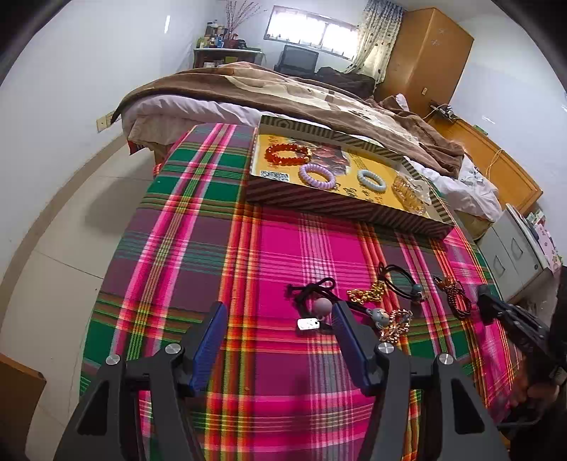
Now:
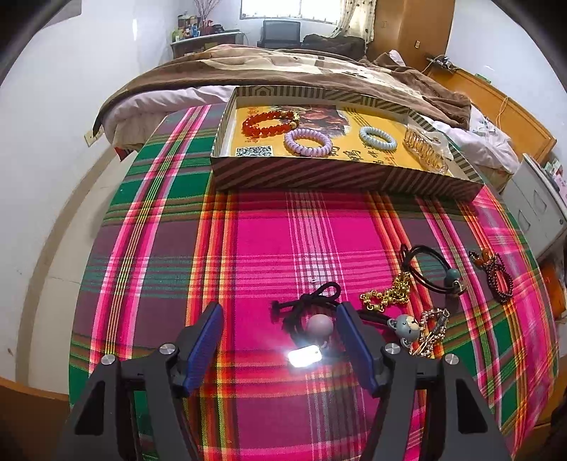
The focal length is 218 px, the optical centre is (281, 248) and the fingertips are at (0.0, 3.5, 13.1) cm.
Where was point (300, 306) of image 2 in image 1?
[306, 291]
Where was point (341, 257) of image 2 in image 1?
[335, 264]
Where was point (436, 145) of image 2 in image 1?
[418, 191]
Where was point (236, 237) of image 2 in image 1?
[261, 238]
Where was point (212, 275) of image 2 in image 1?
[242, 262]
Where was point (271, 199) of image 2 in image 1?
[287, 215]
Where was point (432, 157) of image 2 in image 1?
[413, 201]
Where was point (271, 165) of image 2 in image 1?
[290, 190]
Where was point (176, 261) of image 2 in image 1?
[212, 247]
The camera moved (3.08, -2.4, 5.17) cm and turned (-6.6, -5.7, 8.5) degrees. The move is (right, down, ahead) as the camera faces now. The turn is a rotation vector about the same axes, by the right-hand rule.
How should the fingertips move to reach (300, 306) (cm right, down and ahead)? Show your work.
Same point in image 1: (306, 291)
Lens distortion: small
With the camera's turn undone = (306, 291) rotated by (6.6, 5.7, -8.5) degrees = (332, 260)
Shift in y = 260 − 306 = -46 px
Pixels from centre = 260 − 248 = 12 px
Depth = (focal length × move down − pixels from centre × move ahead) ÷ shift = (218 × (-2.4) − 12 × 5.17) ÷ (-46) = (-523.2 − 62.04) ÷ (-46) = -585.24 ÷ (-46) = 12.7 cm
Right of the camera = (x − centre x) × depth ÷ focal length = (300 − 281) × 12.7 ÷ 218 = 1.1 cm
Down from the camera = (y − centre y) × depth ÷ focal length = (306 − 248) × 12.7 ÷ 218 = 3.4 cm
Offset = (right, down, depth) − fingertips = (1.1, 3.4, 12.7) − (0.0, 3.5, 13.1) = (1.1, -0.1, -0.4) cm
Between the fingers? yes
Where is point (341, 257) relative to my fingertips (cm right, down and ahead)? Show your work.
Same point in image 1: (335, 264)
Lens distortion: small
With the camera's turn undone = (335, 264) rotated by (6.6, 5.7, -8.5) degrees = (359, 229)
Shift in y = 229 − 257 = -28 px
Pixels from centre = 229 − 248 = -19 px
Depth = (focal length × move down − pixels from centre × move ahead) ÷ shift = (218 × (-2.4) − (-19) × 5.17) ÷ (-28) = (-523.2 − (-98.23)) ÷ (-28) = -424.97 ÷ (-28) = 15.2 cm
Right of the camera = (x − centre x) × depth ÷ focal length = (341 − 281) × 15.2 ÷ 218 = 4.2 cm
Down from the camera = (y − centre y) × depth ÷ focal length = (257 − 248) × 15.2 ÷ 218 = 0.6 cm
Offset = (right, down, depth) − fingertips = (4.2, 0.6, 15.2) − (0.0, 3.5, 13.1) = (4.2, -2.9, 2.1) cm
Between the fingers? no
